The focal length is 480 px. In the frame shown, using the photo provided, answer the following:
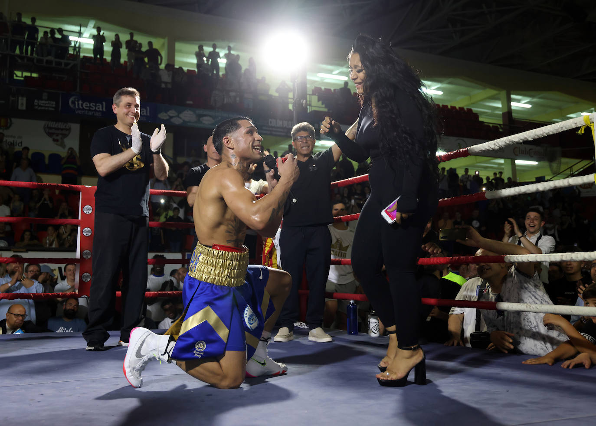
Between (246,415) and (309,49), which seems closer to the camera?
(246,415)

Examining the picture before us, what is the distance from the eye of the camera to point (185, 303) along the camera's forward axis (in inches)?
69.5

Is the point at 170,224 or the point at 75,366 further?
the point at 170,224

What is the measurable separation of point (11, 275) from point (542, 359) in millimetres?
4751

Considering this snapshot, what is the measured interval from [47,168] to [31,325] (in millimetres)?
7310

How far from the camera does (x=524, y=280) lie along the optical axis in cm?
235

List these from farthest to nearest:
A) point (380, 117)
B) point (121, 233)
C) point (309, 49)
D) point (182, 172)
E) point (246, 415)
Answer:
point (309, 49) > point (182, 172) > point (121, 233) > point (380, 117) > point (246, 415)

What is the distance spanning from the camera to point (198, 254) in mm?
1793

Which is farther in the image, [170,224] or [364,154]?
[170,224]

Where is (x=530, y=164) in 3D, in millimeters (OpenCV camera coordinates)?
(9089, -1893, 18594)

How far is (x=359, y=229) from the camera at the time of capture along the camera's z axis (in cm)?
184

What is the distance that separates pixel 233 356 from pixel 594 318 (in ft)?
5.45

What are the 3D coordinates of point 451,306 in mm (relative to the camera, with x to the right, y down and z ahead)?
(728, 441, 2250)

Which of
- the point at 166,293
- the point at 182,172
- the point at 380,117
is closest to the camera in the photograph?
the point at 380,117

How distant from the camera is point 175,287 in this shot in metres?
5.51

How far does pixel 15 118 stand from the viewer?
33.7ft

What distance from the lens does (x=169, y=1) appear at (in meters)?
12.7

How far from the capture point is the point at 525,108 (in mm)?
18312

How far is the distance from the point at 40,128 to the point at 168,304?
300 inches

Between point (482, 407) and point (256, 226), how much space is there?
89 cm

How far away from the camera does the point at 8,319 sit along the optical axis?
3.79m

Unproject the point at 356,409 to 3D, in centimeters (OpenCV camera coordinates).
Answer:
(17, 56, 135)

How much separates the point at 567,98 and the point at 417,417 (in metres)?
19.8
